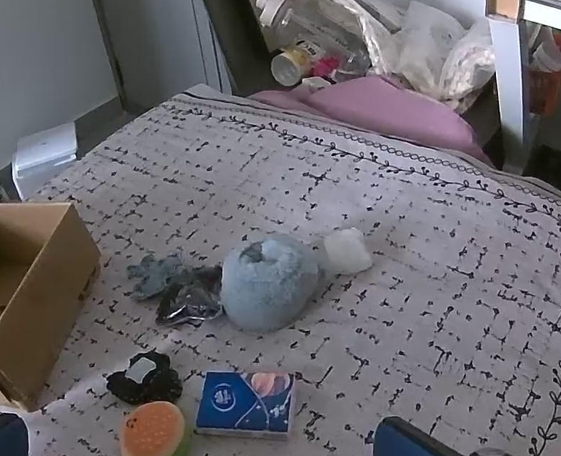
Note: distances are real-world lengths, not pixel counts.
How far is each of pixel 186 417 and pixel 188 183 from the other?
342mm

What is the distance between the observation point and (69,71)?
5.465 feet

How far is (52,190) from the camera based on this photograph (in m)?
0.698

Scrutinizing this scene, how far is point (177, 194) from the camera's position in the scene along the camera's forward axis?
0.665m

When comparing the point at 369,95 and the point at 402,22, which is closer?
the point at 369,95

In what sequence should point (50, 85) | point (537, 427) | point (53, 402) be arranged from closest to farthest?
point (537, 427) → point (53, 402) → point (50, 85)

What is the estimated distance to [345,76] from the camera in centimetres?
90.1

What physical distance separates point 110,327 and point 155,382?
111 millimetres

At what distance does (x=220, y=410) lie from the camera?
0.390 meters

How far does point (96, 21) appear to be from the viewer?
168.4 cm

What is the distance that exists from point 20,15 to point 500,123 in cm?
139.0

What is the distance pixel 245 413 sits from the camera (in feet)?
1.267

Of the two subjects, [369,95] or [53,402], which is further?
[369,95]

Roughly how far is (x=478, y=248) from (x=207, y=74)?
1216mm

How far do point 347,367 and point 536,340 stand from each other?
0.181 metres

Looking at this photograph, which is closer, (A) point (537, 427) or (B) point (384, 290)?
(A) point (537, 427)

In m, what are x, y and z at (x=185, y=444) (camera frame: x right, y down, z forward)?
(-0.069, 0.161, 0.377)

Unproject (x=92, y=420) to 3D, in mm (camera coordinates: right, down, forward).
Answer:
(-157, 161, 415)

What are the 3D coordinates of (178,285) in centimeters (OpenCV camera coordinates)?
(-9.9, 5.6, 51.8)

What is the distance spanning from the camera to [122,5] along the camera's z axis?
160.3 centimetres

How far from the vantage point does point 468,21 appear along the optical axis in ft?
3.324

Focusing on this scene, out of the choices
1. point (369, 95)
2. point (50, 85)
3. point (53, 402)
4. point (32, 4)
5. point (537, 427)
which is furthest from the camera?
point (50, 85)

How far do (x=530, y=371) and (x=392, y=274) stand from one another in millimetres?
165
